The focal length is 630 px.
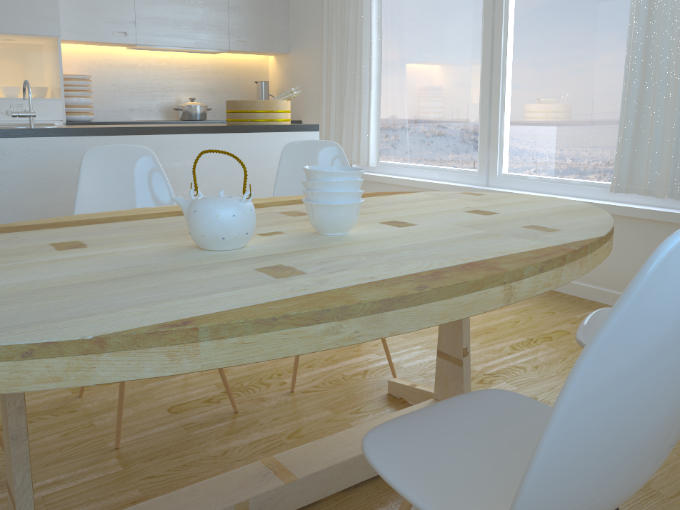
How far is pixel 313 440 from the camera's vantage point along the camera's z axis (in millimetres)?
2030

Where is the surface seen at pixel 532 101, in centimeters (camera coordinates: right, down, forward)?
(115, -92, 373)

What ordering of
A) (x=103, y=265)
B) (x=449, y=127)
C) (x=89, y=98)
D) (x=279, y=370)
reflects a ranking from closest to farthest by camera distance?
(x=103, y=265)
(x=279, y=370)
(x=449, y=127)
(x=89, y=98)

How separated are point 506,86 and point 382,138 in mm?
1257

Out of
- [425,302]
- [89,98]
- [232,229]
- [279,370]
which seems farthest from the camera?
[89,98]

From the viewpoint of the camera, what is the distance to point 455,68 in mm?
4185

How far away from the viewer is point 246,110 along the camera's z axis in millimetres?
3487

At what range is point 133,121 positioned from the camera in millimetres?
4770

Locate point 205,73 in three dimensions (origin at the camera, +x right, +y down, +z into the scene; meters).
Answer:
(-1.22, -1.64, 5.62)

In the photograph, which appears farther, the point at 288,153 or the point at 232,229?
the point at 288,153

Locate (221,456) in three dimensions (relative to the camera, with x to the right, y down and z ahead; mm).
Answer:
(-354, 601, 1935)

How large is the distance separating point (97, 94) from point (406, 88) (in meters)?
2.55

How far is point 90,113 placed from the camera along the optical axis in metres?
4.87

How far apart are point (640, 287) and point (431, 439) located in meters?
0.55

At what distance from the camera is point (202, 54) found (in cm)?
556

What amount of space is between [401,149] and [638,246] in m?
1.98

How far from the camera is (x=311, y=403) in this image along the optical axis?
2.28m

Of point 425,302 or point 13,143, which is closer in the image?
point 425,302

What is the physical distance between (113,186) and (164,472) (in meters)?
1.03

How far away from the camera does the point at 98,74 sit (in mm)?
5087

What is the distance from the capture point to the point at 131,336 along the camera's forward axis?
0.85 meters

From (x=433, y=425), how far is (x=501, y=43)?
10.5 feet

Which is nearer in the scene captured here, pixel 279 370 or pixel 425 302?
pixel 425 302
